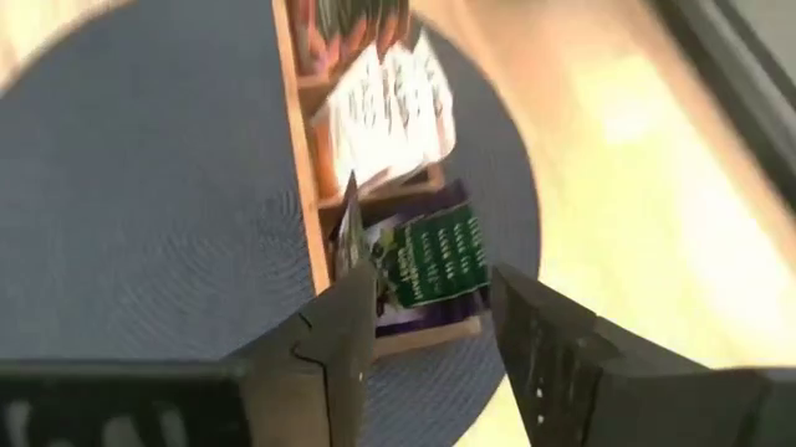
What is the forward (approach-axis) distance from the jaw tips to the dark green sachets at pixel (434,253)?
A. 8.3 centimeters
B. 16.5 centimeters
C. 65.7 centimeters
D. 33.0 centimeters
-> A
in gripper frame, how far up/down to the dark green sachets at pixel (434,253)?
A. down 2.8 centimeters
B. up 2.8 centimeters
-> A
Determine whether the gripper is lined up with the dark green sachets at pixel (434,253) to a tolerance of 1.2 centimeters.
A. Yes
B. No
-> B
